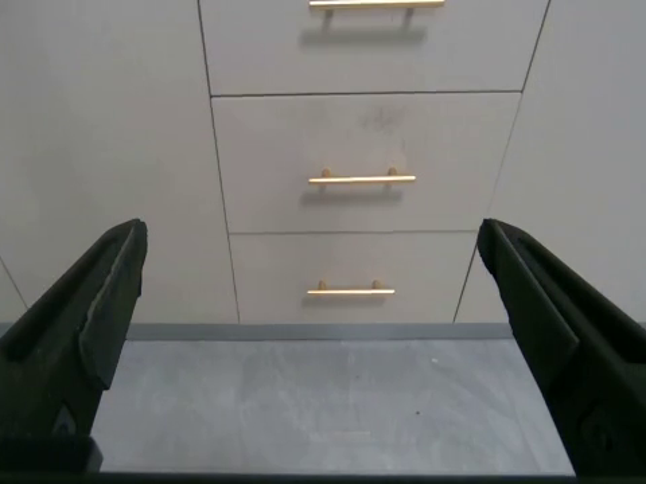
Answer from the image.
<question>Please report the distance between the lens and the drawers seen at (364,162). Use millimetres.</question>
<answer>Around 660 mm</answer>
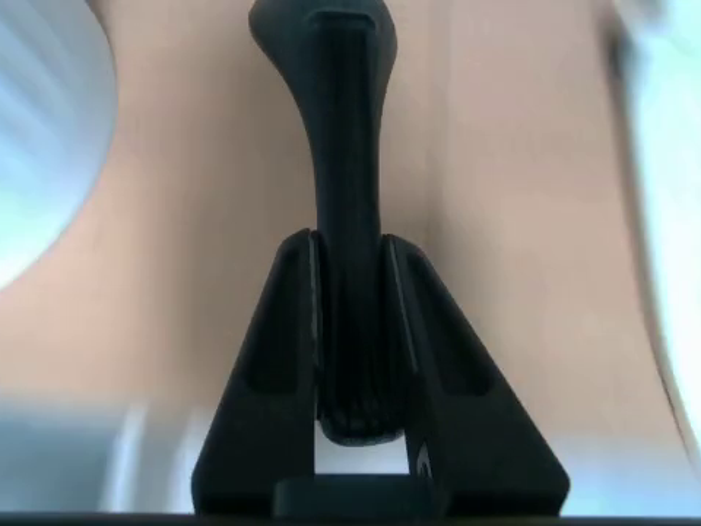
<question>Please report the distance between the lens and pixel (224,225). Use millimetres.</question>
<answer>Around 183 mm</answer>
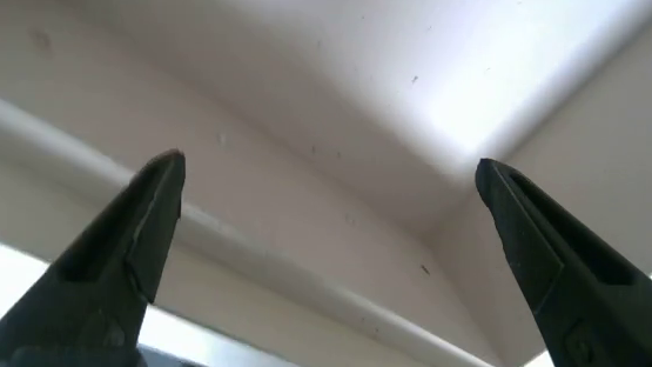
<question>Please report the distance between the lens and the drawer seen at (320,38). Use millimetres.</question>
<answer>Around 250 mm</answer>
